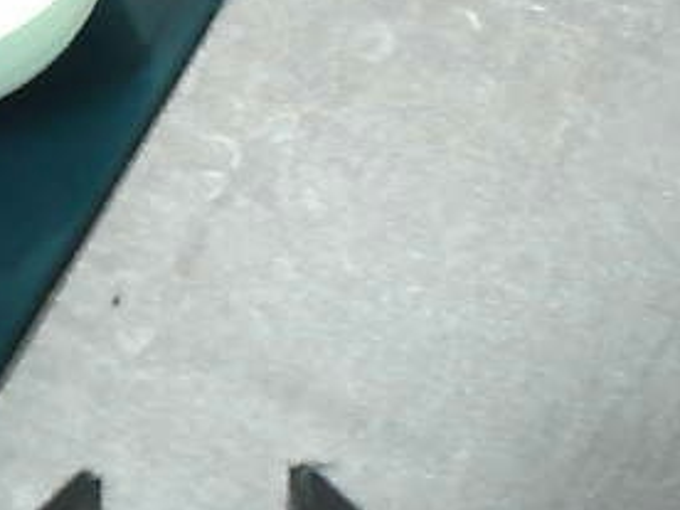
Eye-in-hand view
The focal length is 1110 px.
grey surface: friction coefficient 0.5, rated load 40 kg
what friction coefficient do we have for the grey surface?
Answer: 0.5
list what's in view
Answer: A mottled grey surface, a dark teal area, part of a pale green and white rounded object, a small dark speck and two dark gripper tips.
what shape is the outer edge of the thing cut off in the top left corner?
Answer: Its visible edge is a rounded curve.
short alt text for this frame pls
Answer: Mostly bare grey surface seen from a gripper camera
What distance is the grey table at (565, 144) from the camera at? In centimetres, please. Just the number.
Answer: 34.0
